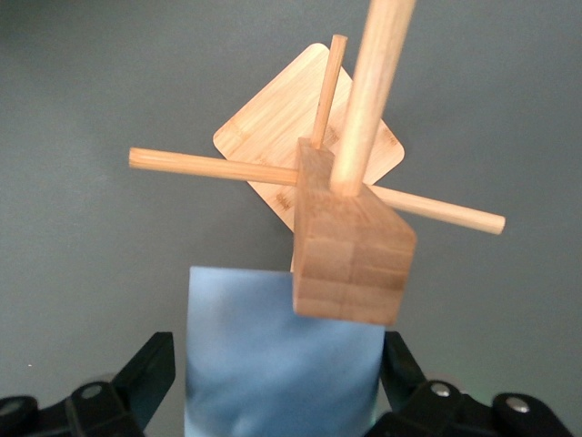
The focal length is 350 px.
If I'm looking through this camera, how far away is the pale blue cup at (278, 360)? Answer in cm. 12.2 cm
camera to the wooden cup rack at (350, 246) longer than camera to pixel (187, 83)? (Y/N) N
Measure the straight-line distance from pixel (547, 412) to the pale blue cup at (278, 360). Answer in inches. 3.1 in
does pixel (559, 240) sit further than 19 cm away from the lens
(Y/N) Y
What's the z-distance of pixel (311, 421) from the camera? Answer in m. 0.122 m
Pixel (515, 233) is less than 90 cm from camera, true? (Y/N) Y
